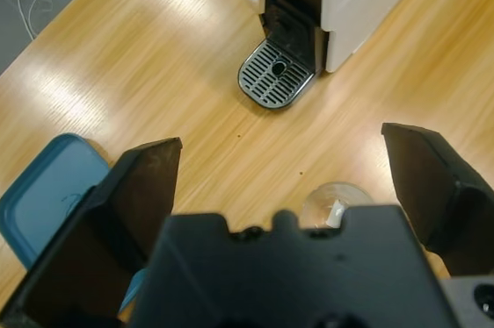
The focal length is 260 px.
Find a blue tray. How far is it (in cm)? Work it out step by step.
Pixel: (53, 183)
Edge pixels: (7, 242), (88, 144)
Span in the image = sqrt((88 - 7)^2 + (242 - 144)^2) = 127 px
True span ≈ 17.7 cm
Depth = focal length * true span / span in the image = 260 * 17.7 / 127 = 36.2 cm
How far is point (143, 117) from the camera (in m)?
0.372
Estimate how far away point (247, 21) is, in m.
0.385
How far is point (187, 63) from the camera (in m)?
0.381
